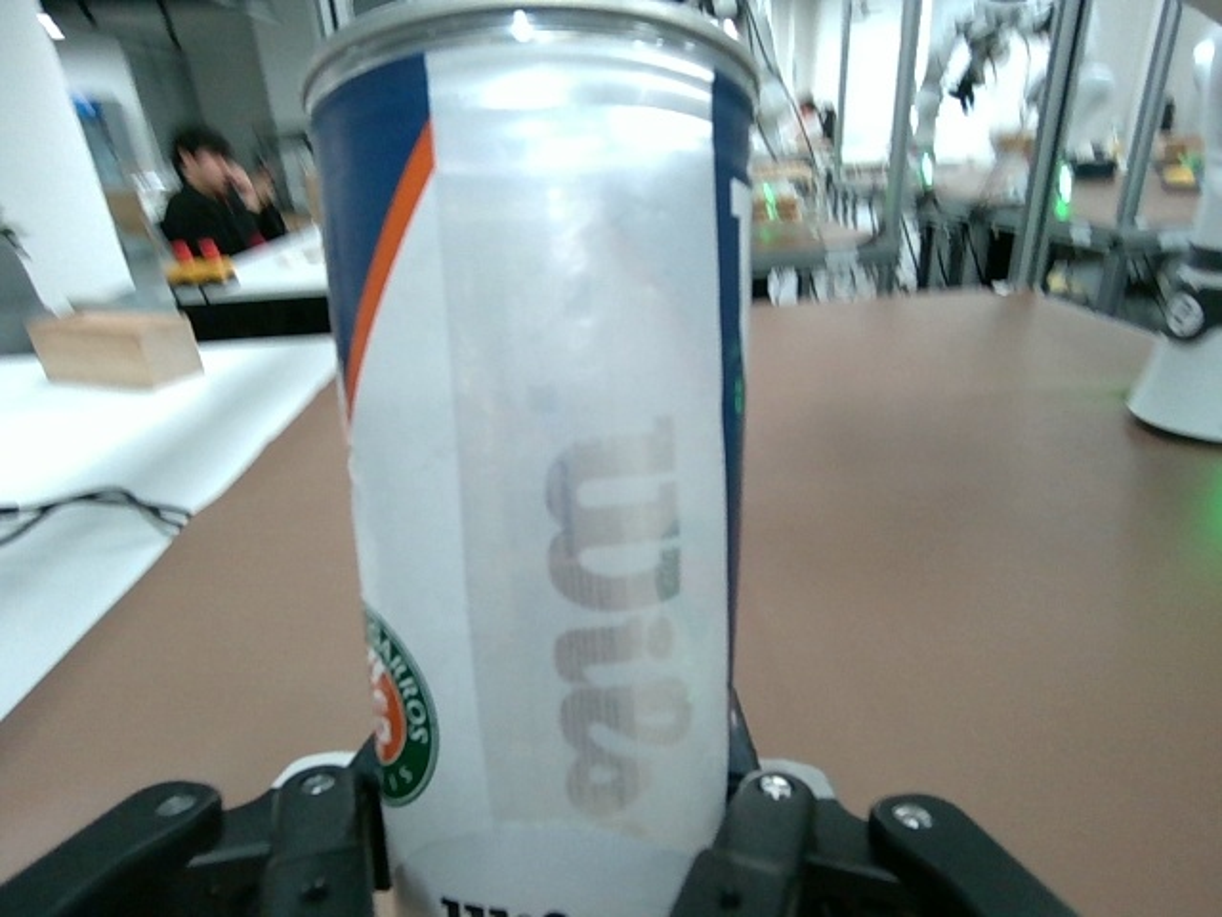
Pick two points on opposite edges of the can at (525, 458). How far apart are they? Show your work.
Real span ~ 5.8 cm
Edges: (348, 458), (741, 458)
Apparent span = 741 - 348 = 393 px
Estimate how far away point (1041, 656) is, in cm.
46.2
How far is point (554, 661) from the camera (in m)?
0.103
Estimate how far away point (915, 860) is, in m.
0.098
